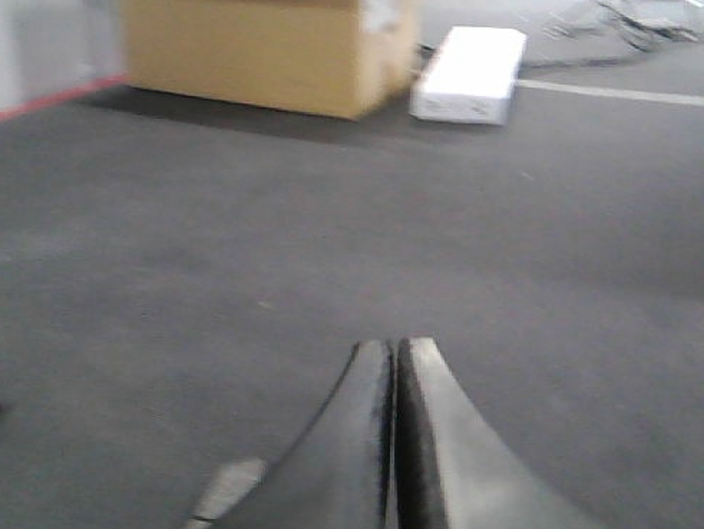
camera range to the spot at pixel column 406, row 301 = 24.7 in
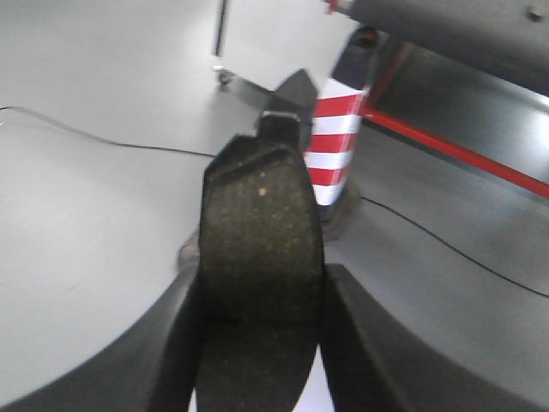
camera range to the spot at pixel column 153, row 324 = 3.8 in
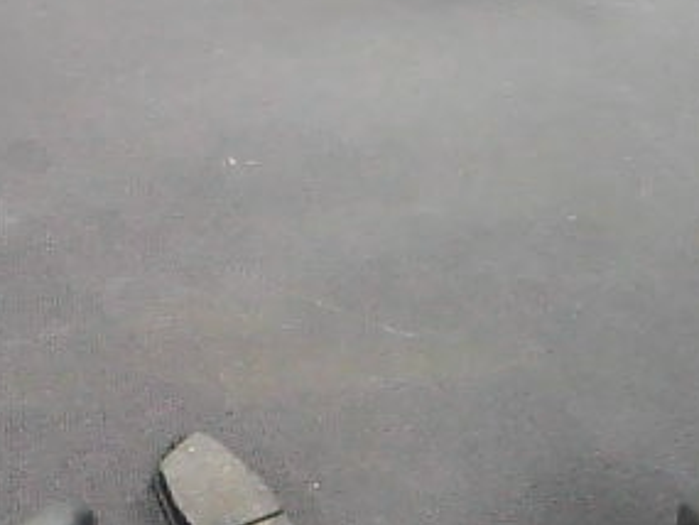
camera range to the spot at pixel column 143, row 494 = 17.5 in
